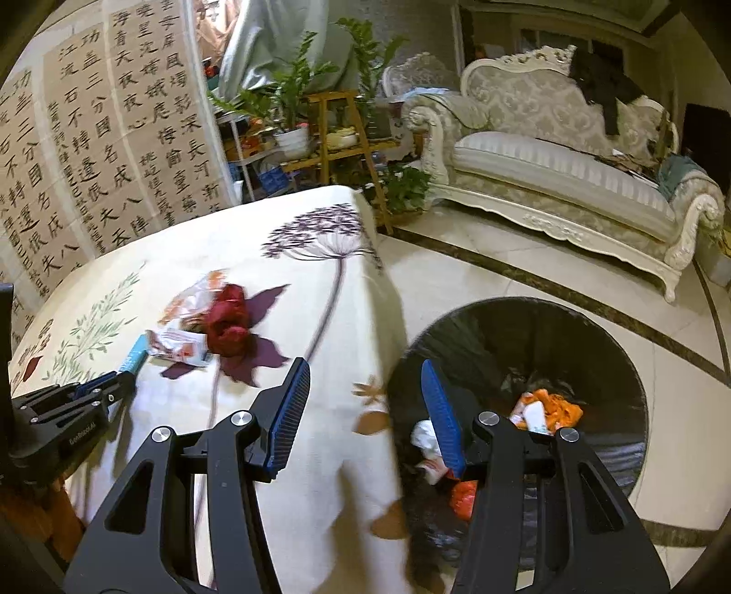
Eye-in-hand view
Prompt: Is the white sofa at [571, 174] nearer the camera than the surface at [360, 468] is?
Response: No

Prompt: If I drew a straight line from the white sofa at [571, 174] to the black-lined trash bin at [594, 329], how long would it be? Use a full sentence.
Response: The distance separating the white sofa at [571, 174] and the black-lined trash bin at [594, 329] is roughly 116.3 cm.

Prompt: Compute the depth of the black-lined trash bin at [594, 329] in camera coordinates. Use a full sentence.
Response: The distance from the camera to the black-lined trash bin at [594, 329] is 23.8 cm.

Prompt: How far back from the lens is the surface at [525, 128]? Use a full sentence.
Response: In camera coordinates, the surface at [525, 128] has a depth of 139.9 cm.

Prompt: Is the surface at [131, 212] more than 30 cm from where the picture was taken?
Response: Yes

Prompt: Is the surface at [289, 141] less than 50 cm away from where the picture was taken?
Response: No

